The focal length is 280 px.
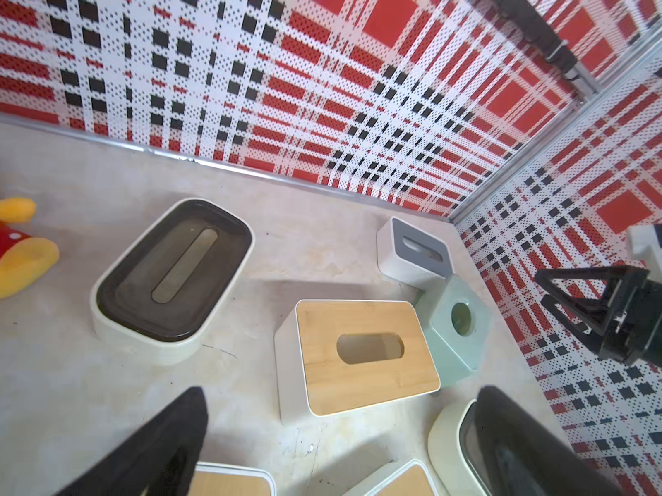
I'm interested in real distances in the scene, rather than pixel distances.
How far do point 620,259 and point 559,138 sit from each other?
322mm

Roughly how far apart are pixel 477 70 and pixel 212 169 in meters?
0.567

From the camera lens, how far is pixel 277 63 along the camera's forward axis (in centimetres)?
47.3

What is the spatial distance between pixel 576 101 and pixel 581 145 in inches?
4.00

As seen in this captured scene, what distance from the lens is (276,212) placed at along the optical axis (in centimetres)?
56.7

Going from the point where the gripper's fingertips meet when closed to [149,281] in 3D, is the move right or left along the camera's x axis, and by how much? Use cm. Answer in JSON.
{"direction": "left", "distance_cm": 20.8}

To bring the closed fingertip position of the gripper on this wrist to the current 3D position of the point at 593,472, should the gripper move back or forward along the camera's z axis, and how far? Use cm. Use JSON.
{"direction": "back", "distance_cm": 3.6}

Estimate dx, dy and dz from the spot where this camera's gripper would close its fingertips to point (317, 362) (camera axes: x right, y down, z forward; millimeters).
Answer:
(-19, 77, 234)

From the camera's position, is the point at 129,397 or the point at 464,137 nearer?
the point at 129,397

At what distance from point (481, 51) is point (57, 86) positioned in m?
0.718

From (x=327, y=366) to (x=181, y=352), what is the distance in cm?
16.4

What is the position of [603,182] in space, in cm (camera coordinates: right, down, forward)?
(64.6, -14.6, 63.8)

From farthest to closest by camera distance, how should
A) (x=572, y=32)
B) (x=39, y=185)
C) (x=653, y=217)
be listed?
1. (x=653, y=217)
2. (x=572, y=32)
3. (x=39, y=185)

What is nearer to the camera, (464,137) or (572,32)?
(572,32)

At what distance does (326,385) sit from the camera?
32.0 cm

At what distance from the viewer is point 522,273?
77.5 centimetres

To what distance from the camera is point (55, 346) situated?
30.9 cm

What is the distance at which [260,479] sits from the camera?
0.912ft

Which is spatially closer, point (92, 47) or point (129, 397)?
point (129, 397)

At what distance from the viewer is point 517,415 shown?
0.257 ft

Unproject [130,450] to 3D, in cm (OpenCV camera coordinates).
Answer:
(-4.8, 4.5, 6.8)

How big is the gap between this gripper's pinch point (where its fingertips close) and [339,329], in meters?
0.276

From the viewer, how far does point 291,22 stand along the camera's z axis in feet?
1.402

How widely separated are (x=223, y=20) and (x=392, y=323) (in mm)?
483

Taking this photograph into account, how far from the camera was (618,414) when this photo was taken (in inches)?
23.17

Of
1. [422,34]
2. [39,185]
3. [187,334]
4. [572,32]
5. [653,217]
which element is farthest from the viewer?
[653,217]

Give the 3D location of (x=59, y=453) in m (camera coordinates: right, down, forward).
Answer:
(-0.254, 0.180, 0.271)
